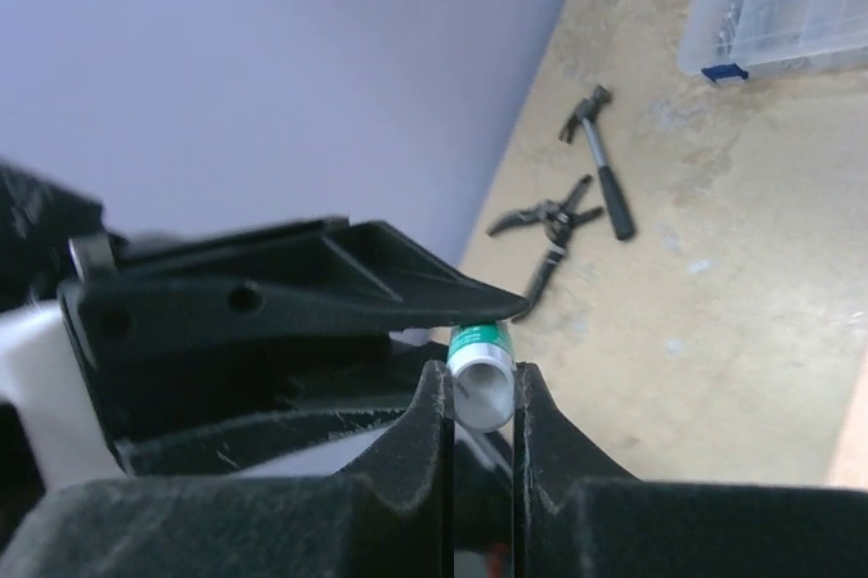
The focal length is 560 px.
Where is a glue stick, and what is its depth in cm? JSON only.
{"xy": [480, 346], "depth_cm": 14.4}
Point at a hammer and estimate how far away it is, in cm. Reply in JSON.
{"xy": [589, 105], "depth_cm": 56.4}
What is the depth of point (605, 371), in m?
0.512
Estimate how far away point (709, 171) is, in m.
0.458
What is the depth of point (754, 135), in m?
0.431
